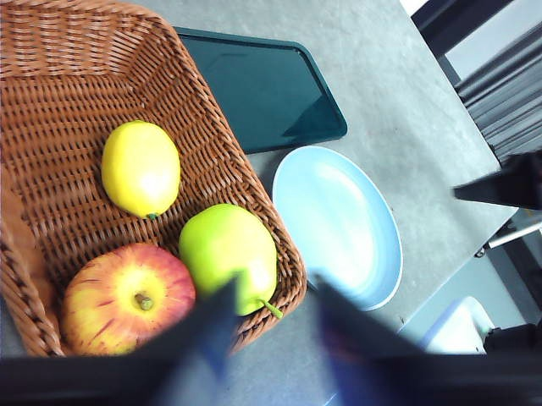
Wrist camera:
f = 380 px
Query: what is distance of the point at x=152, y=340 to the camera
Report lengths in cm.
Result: 6.6 cm
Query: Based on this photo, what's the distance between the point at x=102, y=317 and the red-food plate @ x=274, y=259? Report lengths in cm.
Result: The camera can't see the red-food plate from here.
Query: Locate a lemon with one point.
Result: x=141, y=167
